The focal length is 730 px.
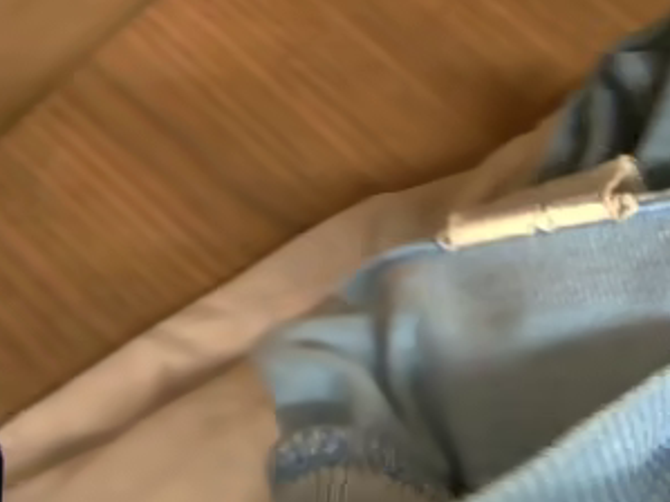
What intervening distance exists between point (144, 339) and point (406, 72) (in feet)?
0.379

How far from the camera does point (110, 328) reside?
217mm

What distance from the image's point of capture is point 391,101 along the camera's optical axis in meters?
0.231

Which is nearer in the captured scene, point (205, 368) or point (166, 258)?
point (205, 368)

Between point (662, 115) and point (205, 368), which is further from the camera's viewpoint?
point (205, 368)

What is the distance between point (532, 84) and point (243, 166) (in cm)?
9.7

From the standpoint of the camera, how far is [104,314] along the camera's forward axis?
0.218m

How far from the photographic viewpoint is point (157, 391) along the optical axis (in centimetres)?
19.9

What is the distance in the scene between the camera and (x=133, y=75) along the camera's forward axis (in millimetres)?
232

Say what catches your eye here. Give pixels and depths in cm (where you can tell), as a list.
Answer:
- small white tag (541, 216)
- pale cloth (135, 442): 18.4 cm

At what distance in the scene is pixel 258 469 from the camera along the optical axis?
0.569ft

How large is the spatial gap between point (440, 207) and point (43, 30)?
12.7 centimetres

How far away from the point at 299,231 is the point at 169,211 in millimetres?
40

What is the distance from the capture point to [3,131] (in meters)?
0.228

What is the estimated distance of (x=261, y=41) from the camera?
0.234 metres

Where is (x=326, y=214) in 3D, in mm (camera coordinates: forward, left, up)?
(224, 3, 12)

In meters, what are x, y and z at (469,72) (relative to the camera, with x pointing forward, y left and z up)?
(0.233, -0.044, 0.058)

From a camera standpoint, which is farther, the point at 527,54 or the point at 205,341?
the point at 527,54
